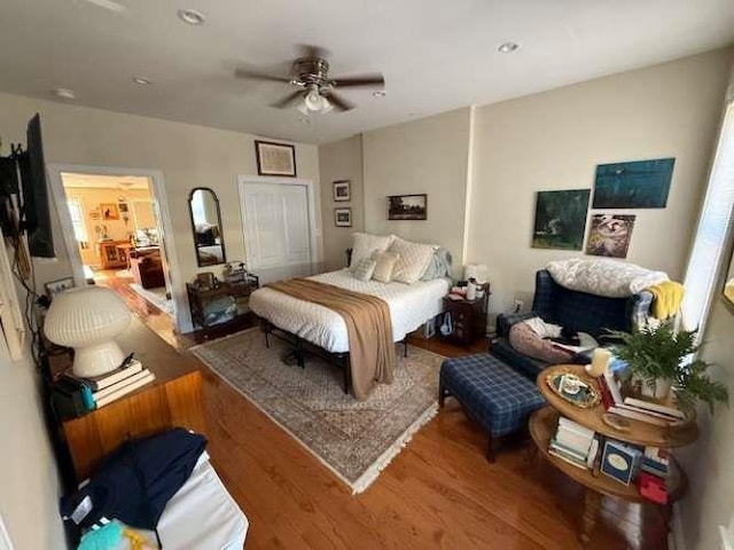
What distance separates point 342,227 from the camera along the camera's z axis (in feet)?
16.2

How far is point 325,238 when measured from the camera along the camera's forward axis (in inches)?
208

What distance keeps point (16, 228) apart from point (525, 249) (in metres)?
3.66

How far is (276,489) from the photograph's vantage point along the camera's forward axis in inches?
66.4

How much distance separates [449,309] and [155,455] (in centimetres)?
275

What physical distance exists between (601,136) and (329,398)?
10.4 feet

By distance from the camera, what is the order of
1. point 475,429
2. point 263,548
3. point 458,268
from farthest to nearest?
point 458,268 > point 475,429 > point 263,548

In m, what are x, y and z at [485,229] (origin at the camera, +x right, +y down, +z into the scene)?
(1.33, -0.51, 3.39)

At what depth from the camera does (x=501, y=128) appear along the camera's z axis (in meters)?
3.12

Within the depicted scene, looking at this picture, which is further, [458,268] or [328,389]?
[458,268]

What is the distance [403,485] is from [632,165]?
2.96 meters

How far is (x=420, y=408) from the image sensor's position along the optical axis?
231 cm

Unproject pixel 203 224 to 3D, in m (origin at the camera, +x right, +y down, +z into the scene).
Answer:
(-2.11, -0.66, 3.92)

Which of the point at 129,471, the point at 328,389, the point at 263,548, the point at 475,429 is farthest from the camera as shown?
the point at 328,389

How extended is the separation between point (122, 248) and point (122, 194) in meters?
1.61

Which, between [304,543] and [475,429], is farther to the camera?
[475,429]

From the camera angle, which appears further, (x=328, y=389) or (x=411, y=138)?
(x=411, y=138)

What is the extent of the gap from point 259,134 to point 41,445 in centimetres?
400

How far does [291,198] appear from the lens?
4863 mm

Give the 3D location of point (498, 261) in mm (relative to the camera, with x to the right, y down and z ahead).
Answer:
(1463, -147, 3371)

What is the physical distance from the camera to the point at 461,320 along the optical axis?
10.5 feet

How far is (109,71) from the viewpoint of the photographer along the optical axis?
2234 mm

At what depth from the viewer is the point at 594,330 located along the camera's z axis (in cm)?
232
